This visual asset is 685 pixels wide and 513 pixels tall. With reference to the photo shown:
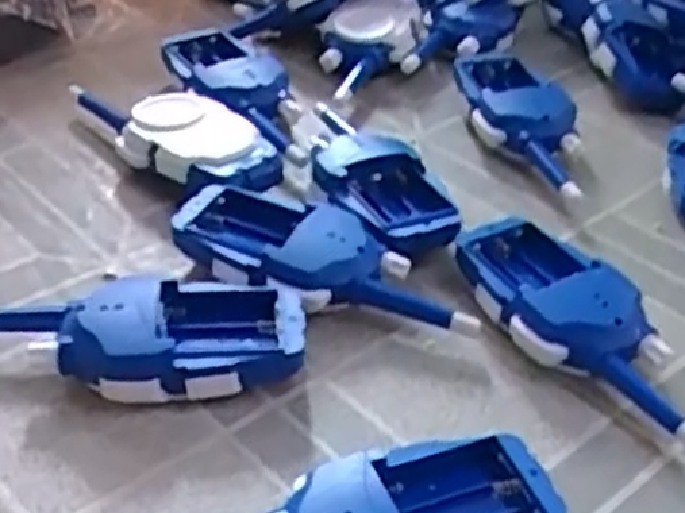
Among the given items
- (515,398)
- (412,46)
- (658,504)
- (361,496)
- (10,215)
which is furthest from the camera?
(412,46)

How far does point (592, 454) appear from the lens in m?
0.417

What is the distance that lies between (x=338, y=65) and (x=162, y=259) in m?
0.199

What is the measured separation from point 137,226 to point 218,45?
164 mm

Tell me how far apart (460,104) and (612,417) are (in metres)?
0.264

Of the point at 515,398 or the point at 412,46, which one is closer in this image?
the point at 515,398

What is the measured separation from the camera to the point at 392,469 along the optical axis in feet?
1.227

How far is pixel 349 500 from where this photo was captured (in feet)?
1.159

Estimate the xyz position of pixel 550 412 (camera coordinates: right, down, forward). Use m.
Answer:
(0.094, 0.070, 0.435)

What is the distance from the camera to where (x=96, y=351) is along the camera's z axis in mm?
415

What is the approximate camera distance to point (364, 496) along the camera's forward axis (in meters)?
0.355

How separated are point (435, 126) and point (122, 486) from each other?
0.321 m

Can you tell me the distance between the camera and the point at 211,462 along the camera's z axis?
0.406 meters

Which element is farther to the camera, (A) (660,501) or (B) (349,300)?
(B) (349,300)

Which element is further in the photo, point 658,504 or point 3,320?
point 3,320

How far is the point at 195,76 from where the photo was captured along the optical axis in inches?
23.44

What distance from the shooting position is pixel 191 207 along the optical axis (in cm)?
50.0

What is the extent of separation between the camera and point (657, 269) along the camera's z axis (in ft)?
1.672

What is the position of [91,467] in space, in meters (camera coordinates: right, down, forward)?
(-0.103, 0.087, 0.402)

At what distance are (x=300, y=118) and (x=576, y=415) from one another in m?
0.257

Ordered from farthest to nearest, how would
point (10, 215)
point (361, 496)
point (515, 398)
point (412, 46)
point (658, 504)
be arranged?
point (412, 46) > point (10, 215) > point (515, 398) > point (658, 504) > point (361, 496)

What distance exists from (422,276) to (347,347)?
0.064m

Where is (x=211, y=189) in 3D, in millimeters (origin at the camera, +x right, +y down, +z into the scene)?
(-68, -35, 506)
